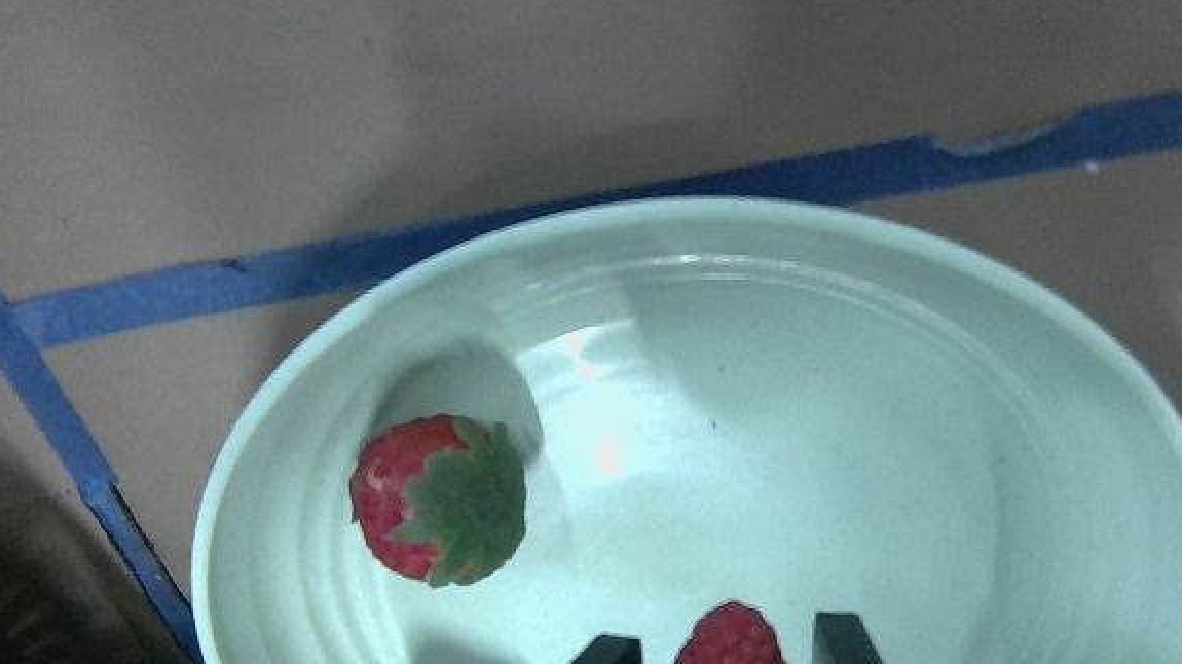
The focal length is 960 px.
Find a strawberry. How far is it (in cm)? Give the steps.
Location: (436, 486)
Edge pixels: (352, 500), (523, 500)
Apparent size = 523 - 352 = 171 px
Real size ≈ 3.0 cm
Distance = focal length · real size / apparent size = 960 · 3.0 / 171 = 16.8 cm
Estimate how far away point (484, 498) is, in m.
0.169
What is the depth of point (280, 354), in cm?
18.1
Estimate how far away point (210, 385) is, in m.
0.185
